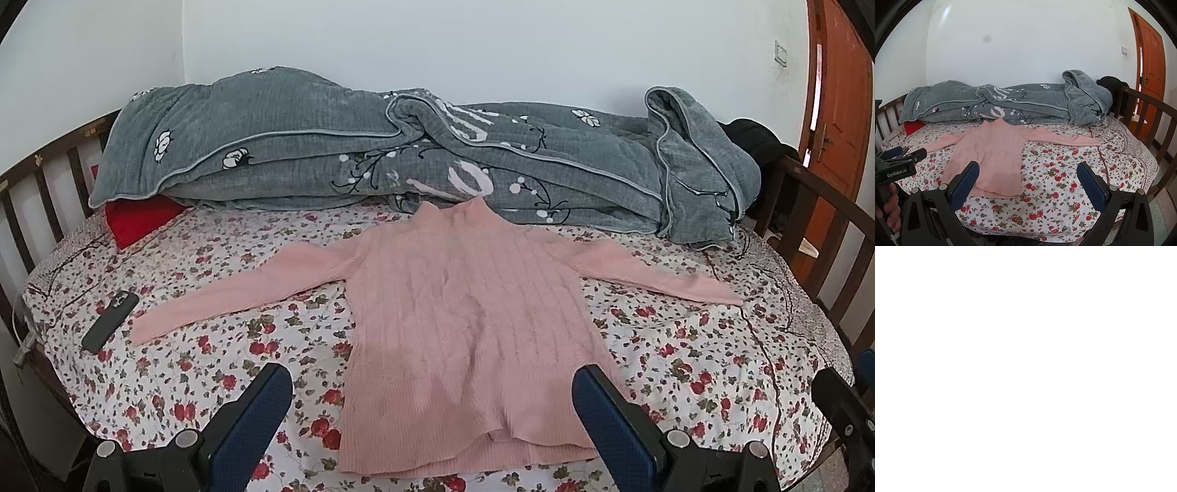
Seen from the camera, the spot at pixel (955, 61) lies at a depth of 83.2 centimetres.
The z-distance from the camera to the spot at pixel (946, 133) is 63.4 centimetres.
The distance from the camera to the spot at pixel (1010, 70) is 91.0 centimetres.
